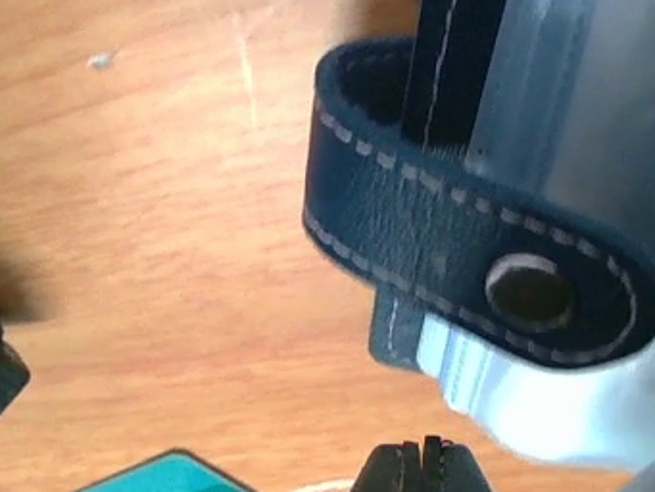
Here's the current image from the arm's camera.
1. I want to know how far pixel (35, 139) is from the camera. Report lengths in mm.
113 millimeters
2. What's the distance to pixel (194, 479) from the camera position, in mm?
181 millimeters
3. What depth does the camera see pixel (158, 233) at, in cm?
12.2 centimeters
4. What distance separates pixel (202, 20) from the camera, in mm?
92 millimeters
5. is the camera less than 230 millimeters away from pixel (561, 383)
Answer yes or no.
yes
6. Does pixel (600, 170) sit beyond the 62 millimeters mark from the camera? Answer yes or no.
yes
